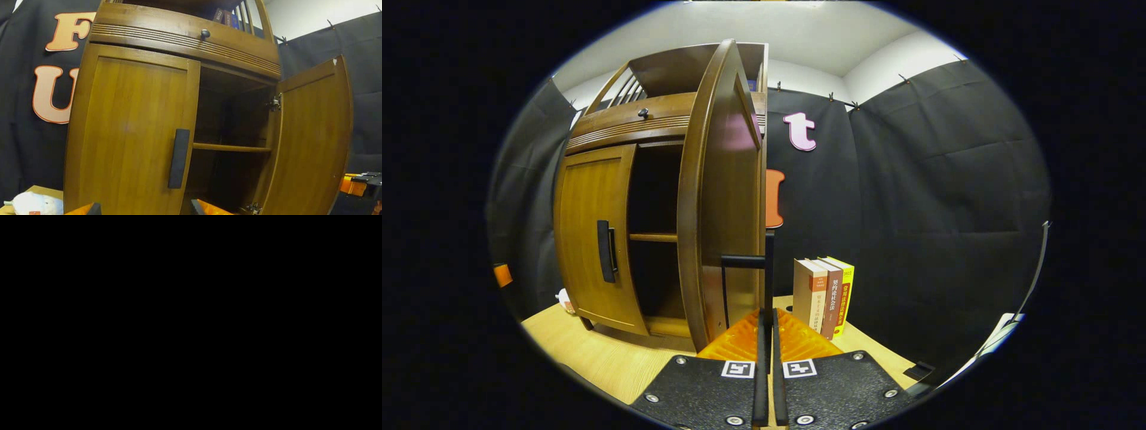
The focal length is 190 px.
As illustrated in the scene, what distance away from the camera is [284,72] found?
1.374m

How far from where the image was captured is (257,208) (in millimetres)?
486

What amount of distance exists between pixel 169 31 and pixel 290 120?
411mm

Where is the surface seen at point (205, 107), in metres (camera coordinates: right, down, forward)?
(0.064, 0.001, 0.828)

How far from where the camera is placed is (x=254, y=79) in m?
0.521

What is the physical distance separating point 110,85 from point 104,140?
134 millimetres

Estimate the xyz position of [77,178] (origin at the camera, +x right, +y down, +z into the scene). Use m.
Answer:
(-0.231, 0.172, 0.318)

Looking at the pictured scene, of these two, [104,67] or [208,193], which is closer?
[104,67]

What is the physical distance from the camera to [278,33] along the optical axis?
153.3 cm

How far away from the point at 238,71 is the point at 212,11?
2.034ft

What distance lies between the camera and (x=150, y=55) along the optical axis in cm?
40.9

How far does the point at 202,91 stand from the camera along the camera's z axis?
0.822 metres

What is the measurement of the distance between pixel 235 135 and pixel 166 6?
0.782 meters

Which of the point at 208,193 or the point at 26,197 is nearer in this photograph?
the point at 26,197

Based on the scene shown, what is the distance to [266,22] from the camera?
0.606 m

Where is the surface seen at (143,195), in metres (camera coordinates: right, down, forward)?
(-0.098, 0.224, 0.373)

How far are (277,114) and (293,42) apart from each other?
3.954 feet

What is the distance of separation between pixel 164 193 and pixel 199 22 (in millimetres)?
505

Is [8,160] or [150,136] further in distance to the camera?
[8,160]

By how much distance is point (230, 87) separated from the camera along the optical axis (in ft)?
2.176

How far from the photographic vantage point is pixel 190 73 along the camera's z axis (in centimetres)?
44.5
